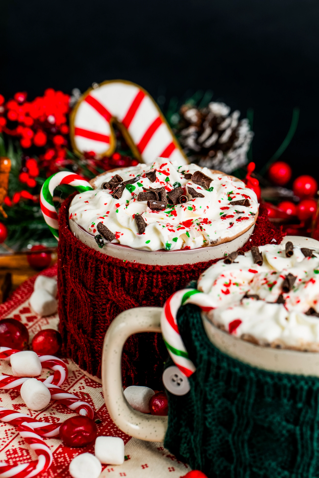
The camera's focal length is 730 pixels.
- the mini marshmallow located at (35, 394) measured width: 1.1 cm
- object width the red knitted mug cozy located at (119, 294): 10.4 cm
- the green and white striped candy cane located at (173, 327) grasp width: 2.7 cm
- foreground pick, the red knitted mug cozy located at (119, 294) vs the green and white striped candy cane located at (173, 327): the green and white striped candy cane
